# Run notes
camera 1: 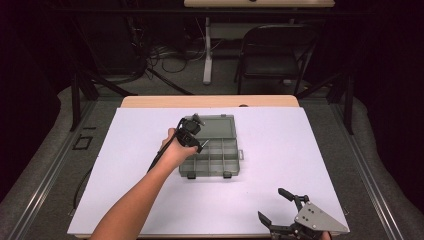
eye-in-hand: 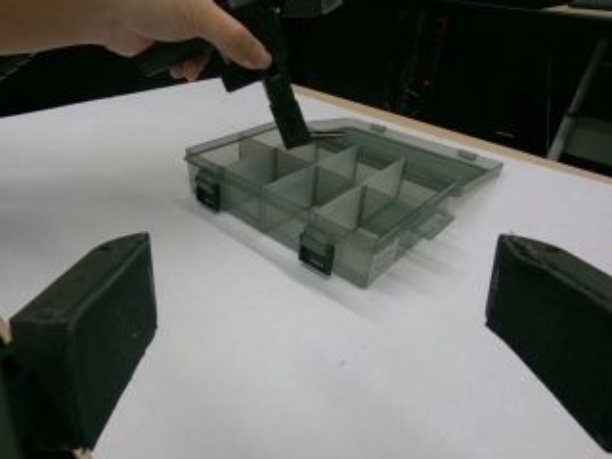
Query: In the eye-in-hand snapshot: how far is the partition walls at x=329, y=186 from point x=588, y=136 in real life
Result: 1337 millimeters.
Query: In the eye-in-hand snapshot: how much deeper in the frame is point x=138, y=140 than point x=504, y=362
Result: 234 millimeters.
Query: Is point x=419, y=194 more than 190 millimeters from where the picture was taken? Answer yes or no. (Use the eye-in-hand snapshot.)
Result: Yes.
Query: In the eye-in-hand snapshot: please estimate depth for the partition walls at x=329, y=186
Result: 349 millimeters.
